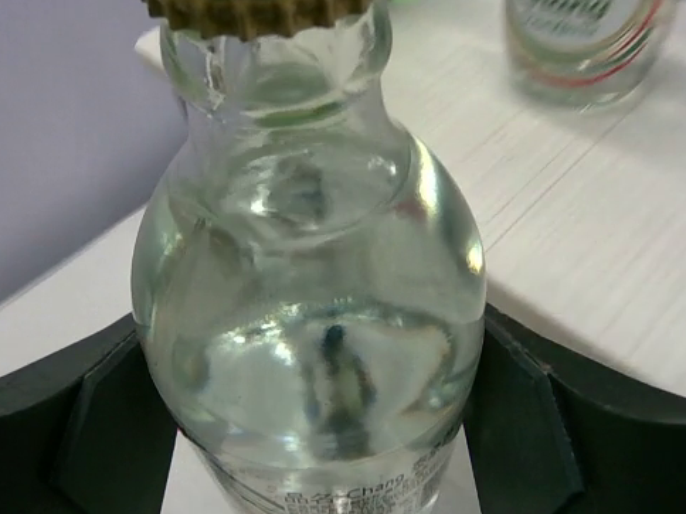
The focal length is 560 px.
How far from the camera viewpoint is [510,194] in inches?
7.99

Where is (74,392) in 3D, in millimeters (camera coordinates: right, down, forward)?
(-39, 20, 81)

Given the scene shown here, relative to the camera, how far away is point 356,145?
2.73 inches

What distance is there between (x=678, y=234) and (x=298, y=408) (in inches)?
6.31

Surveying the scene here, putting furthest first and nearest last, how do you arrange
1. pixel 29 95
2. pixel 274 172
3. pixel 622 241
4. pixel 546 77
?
pixel 29 95
pixel 546 77
pixel 622 241
pixel 274 172

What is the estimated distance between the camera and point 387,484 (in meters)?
0.085

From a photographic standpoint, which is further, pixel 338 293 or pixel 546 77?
pixel 546 77

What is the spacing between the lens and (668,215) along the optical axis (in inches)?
7.38

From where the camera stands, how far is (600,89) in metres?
0.216

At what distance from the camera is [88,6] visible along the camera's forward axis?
1.956 ft

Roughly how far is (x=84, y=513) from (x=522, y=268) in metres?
0.144

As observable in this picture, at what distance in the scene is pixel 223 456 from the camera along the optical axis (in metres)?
0.079

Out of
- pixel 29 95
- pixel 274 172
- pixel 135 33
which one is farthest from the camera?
pixel 135 33

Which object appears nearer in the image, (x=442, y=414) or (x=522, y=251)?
(x=442, y=414)

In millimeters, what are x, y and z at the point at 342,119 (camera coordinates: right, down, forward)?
(0, -17, 66)

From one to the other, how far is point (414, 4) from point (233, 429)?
0.878 feet

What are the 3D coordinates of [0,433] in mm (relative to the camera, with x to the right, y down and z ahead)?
(-38, 20, 62)

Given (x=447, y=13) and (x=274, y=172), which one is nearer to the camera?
(x=274, y=172)

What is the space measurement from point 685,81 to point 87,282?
64.1 centimetres

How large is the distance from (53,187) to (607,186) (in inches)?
26.71

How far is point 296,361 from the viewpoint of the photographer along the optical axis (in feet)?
0.236

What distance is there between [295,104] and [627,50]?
0.608 ft

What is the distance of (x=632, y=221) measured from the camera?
18.8 cm
